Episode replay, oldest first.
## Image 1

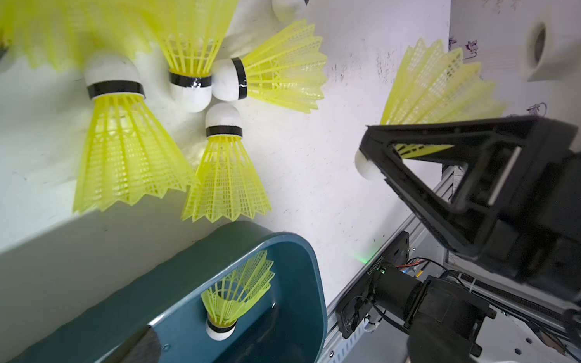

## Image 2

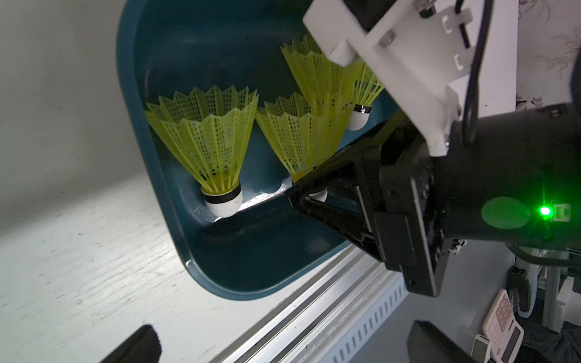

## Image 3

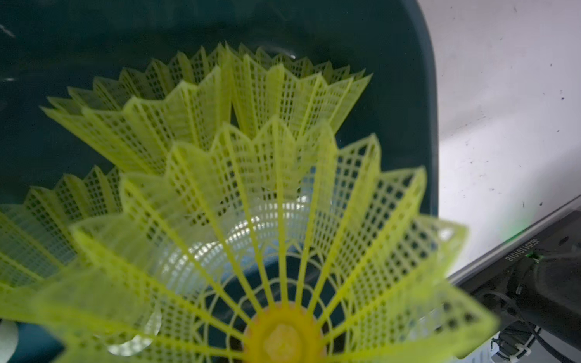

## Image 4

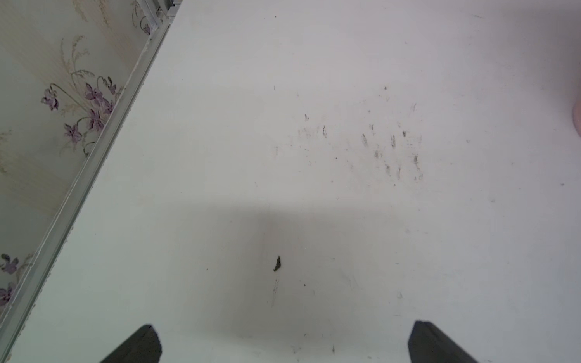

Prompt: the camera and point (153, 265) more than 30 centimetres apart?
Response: No

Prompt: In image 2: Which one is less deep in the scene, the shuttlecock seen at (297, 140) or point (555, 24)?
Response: shuttlecock seen at (297, 140)

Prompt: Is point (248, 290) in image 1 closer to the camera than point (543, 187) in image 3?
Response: Yes

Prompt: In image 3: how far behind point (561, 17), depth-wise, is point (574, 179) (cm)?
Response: 5.8

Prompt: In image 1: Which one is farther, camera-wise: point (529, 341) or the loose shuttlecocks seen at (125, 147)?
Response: point (529, 341)

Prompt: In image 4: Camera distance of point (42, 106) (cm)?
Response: 27.7

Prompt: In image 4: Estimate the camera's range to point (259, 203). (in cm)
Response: 22.3

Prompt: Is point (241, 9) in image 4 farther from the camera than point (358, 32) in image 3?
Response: Yes

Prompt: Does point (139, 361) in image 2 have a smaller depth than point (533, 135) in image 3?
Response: Yes

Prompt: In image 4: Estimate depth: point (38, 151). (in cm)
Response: 27.4

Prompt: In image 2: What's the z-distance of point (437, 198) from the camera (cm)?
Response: 12.9

